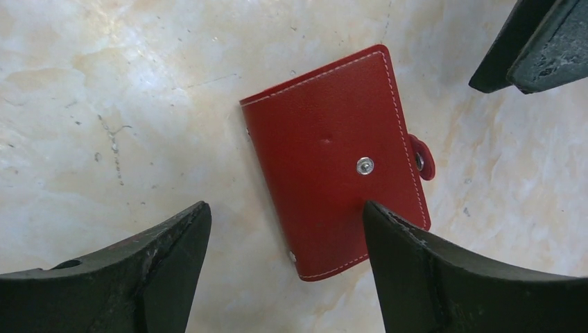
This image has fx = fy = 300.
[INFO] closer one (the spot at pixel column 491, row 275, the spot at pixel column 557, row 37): The spot at pixel column 491, row 275.
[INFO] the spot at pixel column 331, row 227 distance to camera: 151 mm.
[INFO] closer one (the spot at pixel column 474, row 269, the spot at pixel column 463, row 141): The spot at pixel column 474, row 269.
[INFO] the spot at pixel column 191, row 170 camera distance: 150 mm.
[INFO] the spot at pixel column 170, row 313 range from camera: 101 mm.
